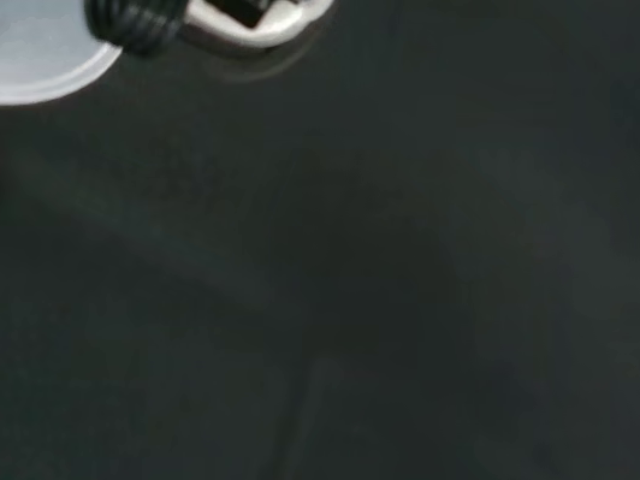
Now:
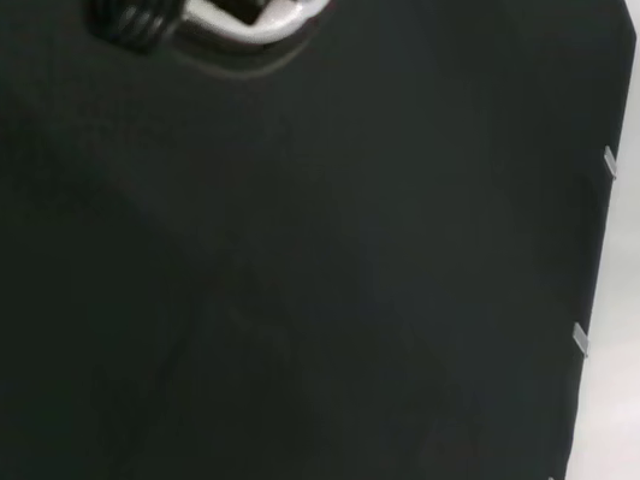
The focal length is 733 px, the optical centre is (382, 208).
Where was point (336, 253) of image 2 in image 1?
[427, 288]
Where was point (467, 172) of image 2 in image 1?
[546, 176]
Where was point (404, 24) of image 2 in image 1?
[441, 56]
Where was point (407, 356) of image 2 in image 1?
[529, 370]
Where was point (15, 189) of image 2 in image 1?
[115, 305]
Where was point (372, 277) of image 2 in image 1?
[471, 301]
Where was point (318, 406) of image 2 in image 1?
[447, 437]
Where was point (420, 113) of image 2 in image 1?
[480, 134]
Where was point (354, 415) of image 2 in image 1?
[488, 439]
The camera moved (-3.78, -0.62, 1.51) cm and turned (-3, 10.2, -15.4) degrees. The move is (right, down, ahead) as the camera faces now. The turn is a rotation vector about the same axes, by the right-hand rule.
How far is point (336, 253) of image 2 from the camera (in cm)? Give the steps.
Match in image 1: (427, 288)
Lens distortion: small
Without the rotation = (427, 288) rotated by (3, -10.2, 15.4) degrees = (280, 242)
Parallax in x = 280 − 336 = -56 px
Pixels from centre = 280 − 382 = -102 px
Depth = (focal length × move right − pixels from centre × move ahead) / parallax = (733 × (-3.78) − (-102) × 1.51) / (-56) = (-2770.74 − (-154.02)) / (-56) = -2616.72 / (-56) = 46.7 cm
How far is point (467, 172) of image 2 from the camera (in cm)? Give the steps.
Match in image 1: (546, 176)
Lens distortion: small
Without the rotation = (546, 176) rotated by (3, -10.2, 15.4) degrees = (422, 166)
Parallax in x = 422 − 467 = -45 px
Pixels from centre = 422 − 382 = 40 px
Depth = (focal length × move right − pixels from centre × move ahead) / parallax = (733 × (-3.78) − 40 × 1.51) / (-45) = (-2770.74 − 60.4) / (-45) = -2831.14 / (-45) = 62.9 cm
